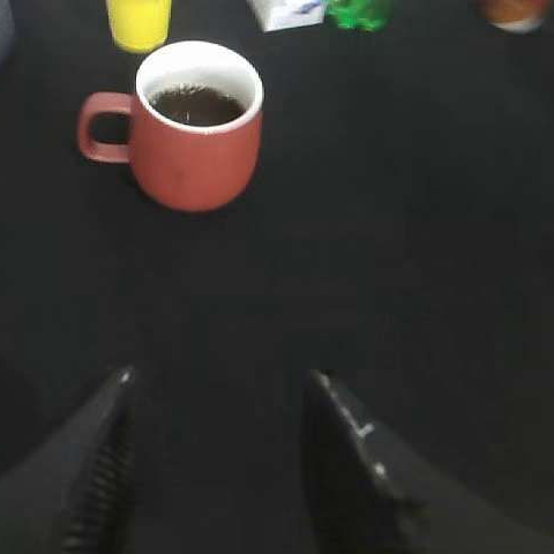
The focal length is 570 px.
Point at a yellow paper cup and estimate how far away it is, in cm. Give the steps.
Pixel: (137, 22)
Opposite edges: (110, 26), (167, 26)
Span in the image = 167 - 110 = 57 px
True span: about 4.6 cm
Depth = focal length * true span / span in the image = 570 * 4.6 / 57 = 46.0 cm
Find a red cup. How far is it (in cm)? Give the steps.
Pixel: (189, 167)
Opposite edges: (139, 185), (226, 48)
Span in the image = sqrt((226 - 139)^2 + (185 - 48)^2) = 162 px
True span: about 10.3 cm
Depth = focal length * true span / span in the image = 570 * 10.3 / 162 = 36.2 cm
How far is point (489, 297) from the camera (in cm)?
38.0
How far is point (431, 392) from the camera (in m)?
0.34
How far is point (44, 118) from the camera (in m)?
0.42
